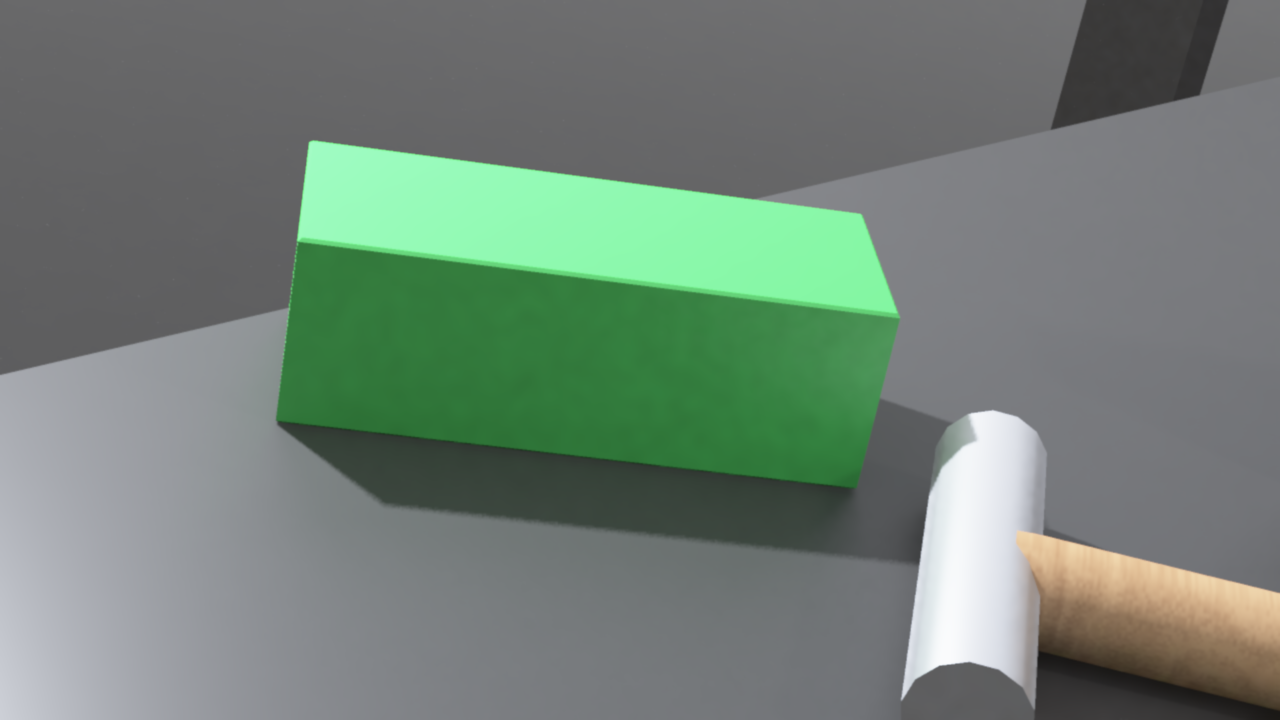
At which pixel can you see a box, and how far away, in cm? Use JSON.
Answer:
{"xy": [584, 318], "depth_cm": 55.0}

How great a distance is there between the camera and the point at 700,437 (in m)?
0.567

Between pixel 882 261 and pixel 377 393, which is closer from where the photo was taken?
pixel 377 393

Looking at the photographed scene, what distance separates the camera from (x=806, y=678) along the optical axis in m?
0.504

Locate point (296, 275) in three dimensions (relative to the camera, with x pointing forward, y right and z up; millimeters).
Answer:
(539, -77, 19)

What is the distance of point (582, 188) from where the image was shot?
58.7cm

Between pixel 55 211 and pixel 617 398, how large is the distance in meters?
1.791

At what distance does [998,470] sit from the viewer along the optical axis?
54.4 centimetres

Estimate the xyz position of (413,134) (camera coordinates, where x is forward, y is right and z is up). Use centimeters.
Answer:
(257.3, -24.3, 24.2)

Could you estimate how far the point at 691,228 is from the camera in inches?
22.75

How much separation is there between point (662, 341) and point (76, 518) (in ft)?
0.454

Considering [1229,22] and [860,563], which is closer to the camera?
[860,563]

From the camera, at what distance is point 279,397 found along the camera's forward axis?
0.554m

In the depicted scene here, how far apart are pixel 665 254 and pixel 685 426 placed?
41mm

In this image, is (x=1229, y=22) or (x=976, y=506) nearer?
(x=976, y=506)

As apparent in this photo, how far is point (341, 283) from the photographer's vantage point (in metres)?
0.541

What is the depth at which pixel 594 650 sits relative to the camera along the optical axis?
1.637 feet

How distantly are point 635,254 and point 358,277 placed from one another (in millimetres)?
65
